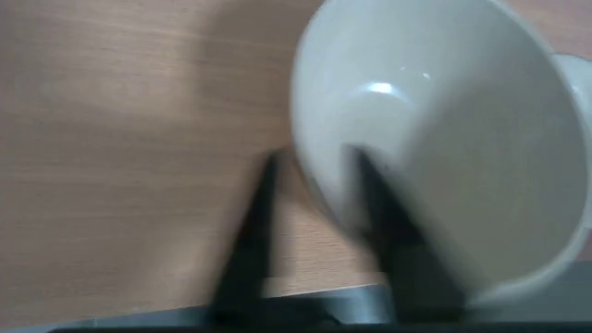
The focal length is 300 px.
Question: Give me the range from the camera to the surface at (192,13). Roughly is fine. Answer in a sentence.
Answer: The surface at (192,13) has a depth from the camera of 6 inches.

